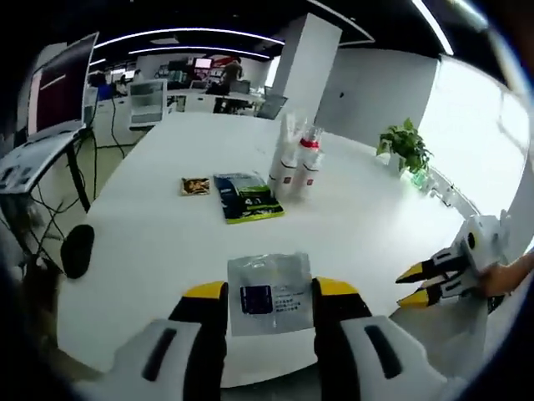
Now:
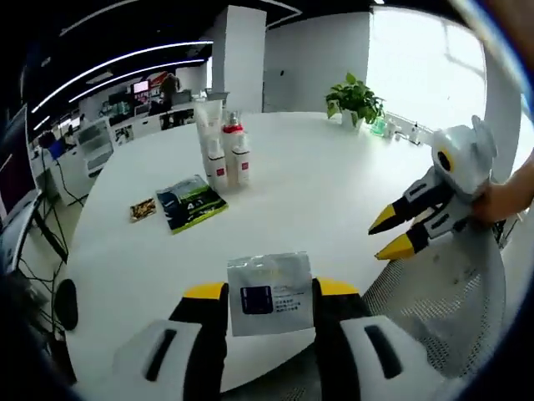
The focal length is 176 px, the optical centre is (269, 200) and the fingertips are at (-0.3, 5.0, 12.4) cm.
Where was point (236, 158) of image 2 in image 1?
[304, 172]
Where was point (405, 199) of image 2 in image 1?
[432, 261]
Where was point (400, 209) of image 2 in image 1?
[426, 268]
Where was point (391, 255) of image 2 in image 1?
[409, 304]
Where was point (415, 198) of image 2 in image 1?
[440, 263]
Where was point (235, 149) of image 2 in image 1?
[308, 164]
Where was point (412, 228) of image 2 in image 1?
[431, 286]
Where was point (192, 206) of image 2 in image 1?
[250, 202]
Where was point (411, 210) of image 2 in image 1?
[434, 272]
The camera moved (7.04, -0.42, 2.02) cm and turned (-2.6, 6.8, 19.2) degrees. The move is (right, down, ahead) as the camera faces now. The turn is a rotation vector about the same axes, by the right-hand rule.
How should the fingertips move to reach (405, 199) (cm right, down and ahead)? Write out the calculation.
Match in image 1: (432, 261)
Lens distortion: too large to triangulate
Estimated depth ≈ 17.2 cm
Right of the camera ≈ 16.8 cm
Down from the camera ≈ -0.1 cm
Offset = (right, down, depth) − fingertips = (16.8, -0.1, 17.2) − (-0.3, 5.0, 12.4) = (17.1, -5.1, 4.8) cm
Between the fingers? no
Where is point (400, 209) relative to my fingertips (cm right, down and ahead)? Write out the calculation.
Match in image 1: (426, 268)
Lens distortion: too large to triangulate
Estimated depth ≈ 17.4 cm
Right of the camera ≈ 16.1 cm
Down from the camera ≈ 1.1 cm
Offset = (right, down, depth) − fingertips = (16.1, 1.1, 17.4) − (-0.3, 5.0, 12.4) = (16.4, -3.9, 5.0) cm
Between the fingers? no
